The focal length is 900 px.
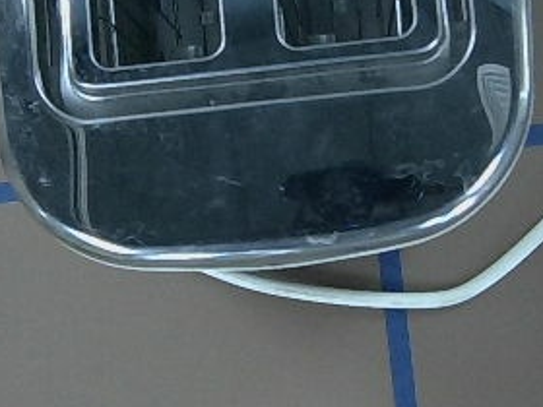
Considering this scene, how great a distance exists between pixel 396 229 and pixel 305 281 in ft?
0.613

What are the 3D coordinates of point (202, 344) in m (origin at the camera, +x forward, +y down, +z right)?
(0.431, 0.067, -0.033)

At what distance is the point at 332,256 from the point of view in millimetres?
251

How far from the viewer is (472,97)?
0.790 ft

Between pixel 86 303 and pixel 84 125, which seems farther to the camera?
pixel 86 303

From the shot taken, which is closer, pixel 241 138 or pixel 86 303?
pixel 241 138

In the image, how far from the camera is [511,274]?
41.9cm

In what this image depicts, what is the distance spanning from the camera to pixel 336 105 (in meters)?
0.243

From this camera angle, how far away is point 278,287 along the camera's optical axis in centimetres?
41.8

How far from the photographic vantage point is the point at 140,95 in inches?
9.77

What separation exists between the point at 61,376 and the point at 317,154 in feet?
0.803

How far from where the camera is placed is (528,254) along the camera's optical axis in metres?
0.417

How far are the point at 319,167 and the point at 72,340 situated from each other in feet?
0.772

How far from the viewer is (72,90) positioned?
25.1 cm

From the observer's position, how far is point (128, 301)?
43.6 centimetres

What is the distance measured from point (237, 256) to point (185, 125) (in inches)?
1.54

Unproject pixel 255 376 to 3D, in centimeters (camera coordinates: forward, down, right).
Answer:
(42.7, 8.2, -0.8)

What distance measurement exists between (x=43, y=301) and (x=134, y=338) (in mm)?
49

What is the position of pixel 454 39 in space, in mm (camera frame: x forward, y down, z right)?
(243, -44, 50)

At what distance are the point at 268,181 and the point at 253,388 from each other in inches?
8.09

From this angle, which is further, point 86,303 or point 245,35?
point 86,303
